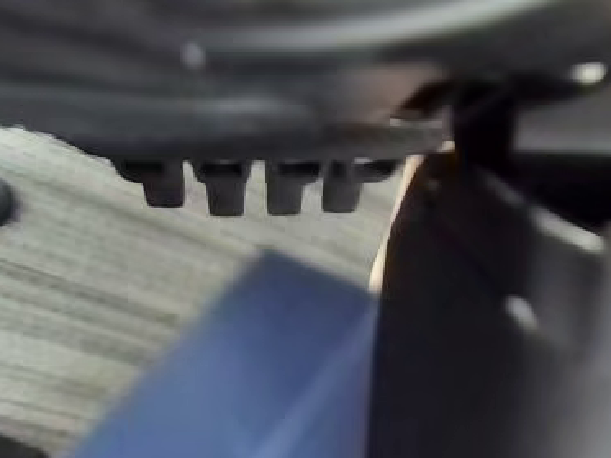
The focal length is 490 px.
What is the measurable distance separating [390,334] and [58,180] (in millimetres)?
560

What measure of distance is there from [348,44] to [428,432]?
3.7 cm

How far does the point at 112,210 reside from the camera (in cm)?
55.9

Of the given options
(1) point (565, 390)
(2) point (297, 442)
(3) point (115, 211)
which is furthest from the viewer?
(3) point (115, 211)

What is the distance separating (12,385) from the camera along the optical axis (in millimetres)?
535

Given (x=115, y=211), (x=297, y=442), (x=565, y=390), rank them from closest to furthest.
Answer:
(x=565, y=390) → (x=297, y=442) → (x=115, y=211)

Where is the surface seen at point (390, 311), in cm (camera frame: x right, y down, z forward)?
(0.9, 0.9, 5.3)

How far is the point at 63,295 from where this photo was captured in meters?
0.55

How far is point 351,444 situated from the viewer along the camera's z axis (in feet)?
0.20

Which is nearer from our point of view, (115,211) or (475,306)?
(475,306)

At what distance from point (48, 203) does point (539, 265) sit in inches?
22.70

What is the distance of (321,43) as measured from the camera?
0.142 ft

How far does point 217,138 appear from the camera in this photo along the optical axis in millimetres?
66

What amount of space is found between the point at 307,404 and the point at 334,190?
0.08 meters

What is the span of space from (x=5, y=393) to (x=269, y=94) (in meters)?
0.62

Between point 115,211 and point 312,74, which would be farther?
point 115,211

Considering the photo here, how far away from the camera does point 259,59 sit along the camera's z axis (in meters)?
0.04

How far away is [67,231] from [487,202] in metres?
0.57

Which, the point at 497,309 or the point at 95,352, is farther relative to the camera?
the point at 95,352

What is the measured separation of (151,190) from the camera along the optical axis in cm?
13.4

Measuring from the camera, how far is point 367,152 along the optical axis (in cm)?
6.8

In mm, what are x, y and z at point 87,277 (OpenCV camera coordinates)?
(-257, 58, 556)

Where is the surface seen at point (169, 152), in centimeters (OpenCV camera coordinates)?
(-2.3, -1.3, 8.1)
